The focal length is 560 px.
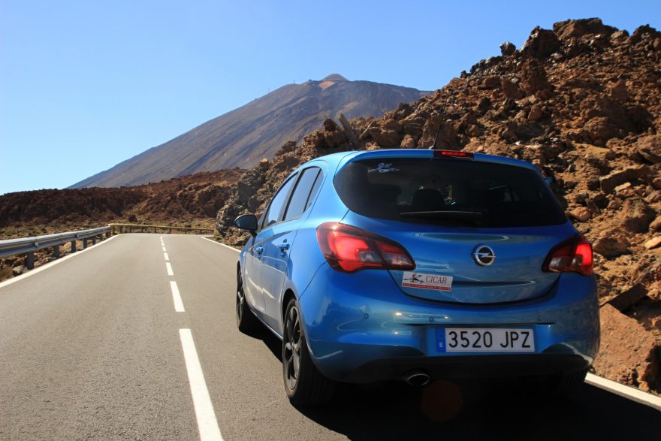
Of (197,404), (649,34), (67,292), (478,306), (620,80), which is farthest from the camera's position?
(649,34)

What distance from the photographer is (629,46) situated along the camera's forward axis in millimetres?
21891

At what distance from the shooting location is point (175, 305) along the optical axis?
26.8ft

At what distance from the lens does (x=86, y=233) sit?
77.5 ft

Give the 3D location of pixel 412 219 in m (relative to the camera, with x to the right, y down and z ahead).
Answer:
(0.48, 0.00, 3.31)

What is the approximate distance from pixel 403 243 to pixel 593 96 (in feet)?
54.9

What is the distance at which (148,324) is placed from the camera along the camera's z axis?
6.63 m

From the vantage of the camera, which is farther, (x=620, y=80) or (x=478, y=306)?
(x=620, y=80)

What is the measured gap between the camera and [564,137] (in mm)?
16031

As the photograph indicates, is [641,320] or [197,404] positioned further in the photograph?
[641,320]

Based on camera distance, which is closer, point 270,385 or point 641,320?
point 270,385

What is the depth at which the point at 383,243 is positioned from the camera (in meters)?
3.21

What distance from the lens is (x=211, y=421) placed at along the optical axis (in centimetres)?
350

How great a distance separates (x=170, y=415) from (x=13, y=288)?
780 cm

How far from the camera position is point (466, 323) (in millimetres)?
3145

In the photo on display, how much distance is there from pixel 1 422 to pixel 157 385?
1075 millimetres

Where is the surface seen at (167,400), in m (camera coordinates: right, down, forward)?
(-1.13, 1.25, 3.91)

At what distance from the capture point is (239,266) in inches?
266

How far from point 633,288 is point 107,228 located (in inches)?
1282

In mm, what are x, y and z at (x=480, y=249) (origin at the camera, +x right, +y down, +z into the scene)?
(859, 168, 3229)

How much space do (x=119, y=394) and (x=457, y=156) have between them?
9.52 feet

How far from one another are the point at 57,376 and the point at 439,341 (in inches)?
123

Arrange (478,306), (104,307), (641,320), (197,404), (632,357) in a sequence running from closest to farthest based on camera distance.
(478,306) → (197,404) → (632,357) → (641,320) → (104,307)
